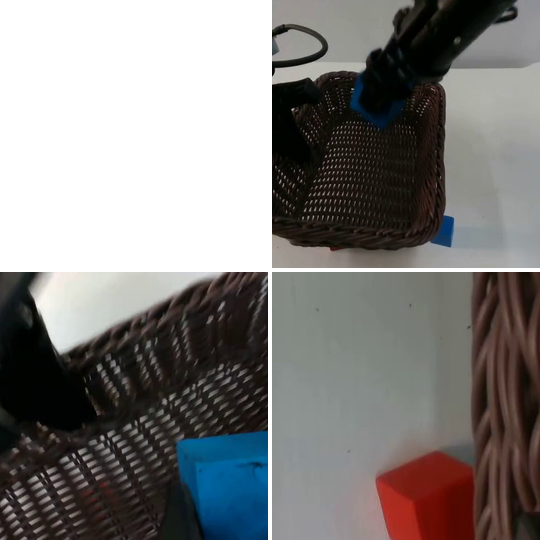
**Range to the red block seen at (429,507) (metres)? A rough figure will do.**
About 0.23 metres.

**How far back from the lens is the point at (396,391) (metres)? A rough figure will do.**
Close to 0.25 metres.

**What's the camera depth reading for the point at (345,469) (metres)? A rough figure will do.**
0.24 metres or so.

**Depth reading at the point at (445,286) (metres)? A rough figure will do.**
Close to 0.25 metres.

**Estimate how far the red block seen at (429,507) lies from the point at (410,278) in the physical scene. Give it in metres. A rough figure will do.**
Just about 0.09 metres.

